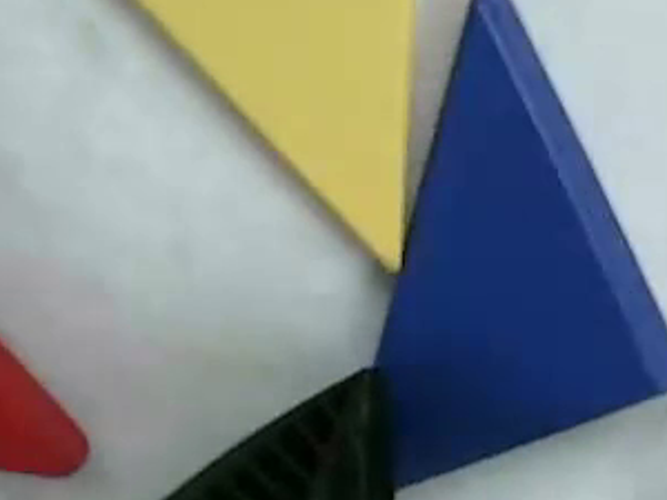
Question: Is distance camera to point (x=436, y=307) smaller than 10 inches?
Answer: Yes.

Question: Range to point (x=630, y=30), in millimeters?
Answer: Roughly 112 millimeters.

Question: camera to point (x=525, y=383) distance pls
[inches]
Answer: Roughly 4.7 inches.

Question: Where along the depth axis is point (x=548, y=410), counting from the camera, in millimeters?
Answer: Roughly 120 millimeters.

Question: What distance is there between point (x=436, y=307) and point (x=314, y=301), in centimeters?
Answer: Roughly 1.5 centimeters.

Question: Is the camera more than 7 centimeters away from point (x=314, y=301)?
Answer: Yes.

